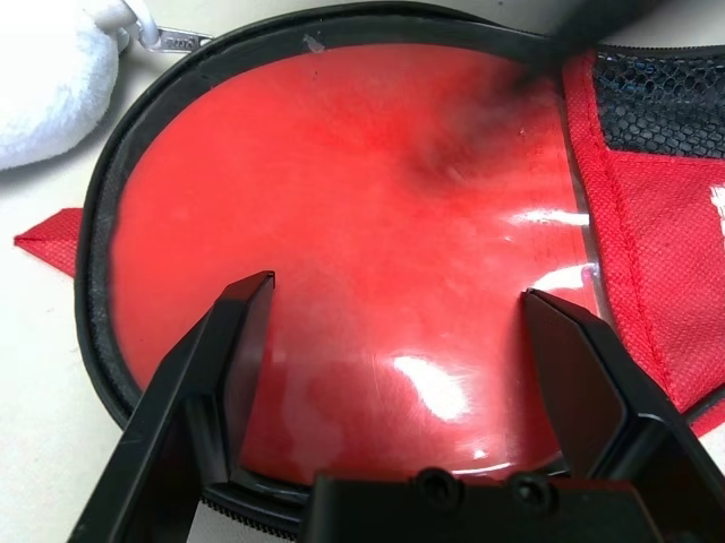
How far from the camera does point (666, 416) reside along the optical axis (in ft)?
0.250

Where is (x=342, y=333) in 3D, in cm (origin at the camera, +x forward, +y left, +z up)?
(12.3, 0.5, -1.6)

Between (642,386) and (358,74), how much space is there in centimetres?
12.7

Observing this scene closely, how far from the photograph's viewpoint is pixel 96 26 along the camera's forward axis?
0.542 ft

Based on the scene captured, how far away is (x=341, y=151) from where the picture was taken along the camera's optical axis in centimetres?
14.5

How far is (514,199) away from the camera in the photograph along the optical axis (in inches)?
5.43

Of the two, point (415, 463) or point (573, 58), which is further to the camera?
point (573, 58)

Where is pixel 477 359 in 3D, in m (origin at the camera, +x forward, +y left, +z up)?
(0.121, -0.031, -0.023)

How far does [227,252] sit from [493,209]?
0.266 feet

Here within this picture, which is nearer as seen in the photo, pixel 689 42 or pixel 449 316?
pixel 449 316

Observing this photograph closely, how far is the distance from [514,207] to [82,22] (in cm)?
16.8

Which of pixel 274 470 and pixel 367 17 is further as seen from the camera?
pixel 367 17

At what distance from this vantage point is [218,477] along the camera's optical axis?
8.7 centimetres

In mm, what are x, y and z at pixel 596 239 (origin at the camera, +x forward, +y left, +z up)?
(138, -72, 11)

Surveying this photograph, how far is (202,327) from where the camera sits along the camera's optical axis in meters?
0.094

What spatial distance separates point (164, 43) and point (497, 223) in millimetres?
142

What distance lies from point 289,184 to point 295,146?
14 millimetres

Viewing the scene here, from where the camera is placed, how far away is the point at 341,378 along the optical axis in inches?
4.68

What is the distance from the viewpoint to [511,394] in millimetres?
117

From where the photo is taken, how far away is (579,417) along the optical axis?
0.094 meters

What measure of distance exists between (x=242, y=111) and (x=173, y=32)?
0.054 m
